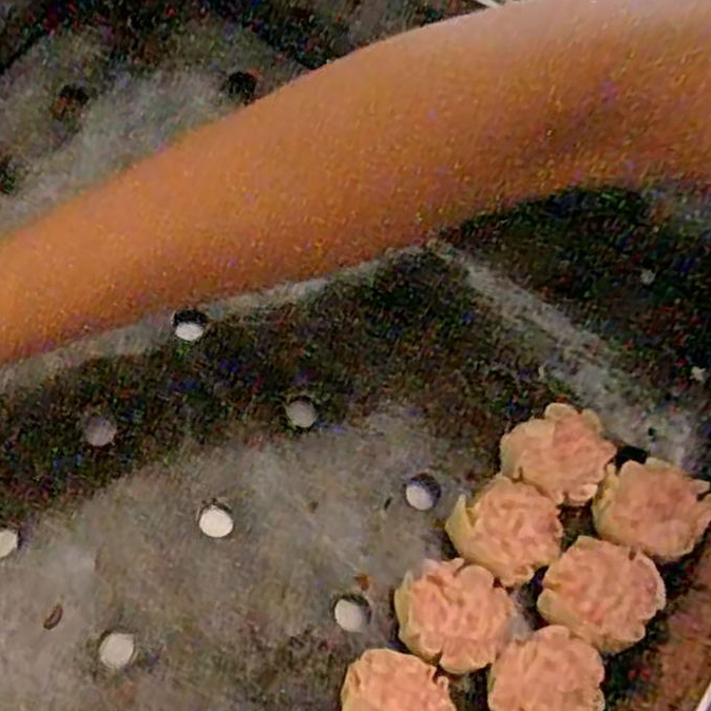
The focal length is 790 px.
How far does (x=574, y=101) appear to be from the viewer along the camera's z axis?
31.9 centimetres

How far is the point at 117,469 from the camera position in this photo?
34.2cm

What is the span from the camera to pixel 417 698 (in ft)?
0.978

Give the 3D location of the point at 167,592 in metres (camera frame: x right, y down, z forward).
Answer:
(-0.081, 0.102, 0.322)

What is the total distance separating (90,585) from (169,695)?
0.184 feet

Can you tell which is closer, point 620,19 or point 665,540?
point 620,19

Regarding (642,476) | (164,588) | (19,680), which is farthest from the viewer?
(642,476)

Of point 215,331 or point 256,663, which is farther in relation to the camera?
point 215,331

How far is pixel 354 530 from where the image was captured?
34.9 cm

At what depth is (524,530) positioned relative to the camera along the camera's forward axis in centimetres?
33.4

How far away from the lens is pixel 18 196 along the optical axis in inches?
15.26

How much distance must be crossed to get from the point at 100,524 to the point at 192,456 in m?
0.051

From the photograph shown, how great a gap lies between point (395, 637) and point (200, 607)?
82mm

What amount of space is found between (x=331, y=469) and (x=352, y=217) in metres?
0.112

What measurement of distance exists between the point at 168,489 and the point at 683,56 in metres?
0.251

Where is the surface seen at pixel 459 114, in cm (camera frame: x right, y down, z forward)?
(3.6, -9.0, 32.6)

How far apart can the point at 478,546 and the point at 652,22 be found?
0.196 metres

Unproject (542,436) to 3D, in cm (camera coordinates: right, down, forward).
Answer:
(7.7, 3.7, 36.2)

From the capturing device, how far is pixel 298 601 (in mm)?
332

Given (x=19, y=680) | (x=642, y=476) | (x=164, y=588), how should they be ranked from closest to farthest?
(x=19, y=680) → (x=164, y=588) → (x=642, y=476)

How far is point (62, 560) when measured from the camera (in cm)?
31.6

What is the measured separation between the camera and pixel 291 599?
0.331 m

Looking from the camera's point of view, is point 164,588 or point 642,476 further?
point 642,476
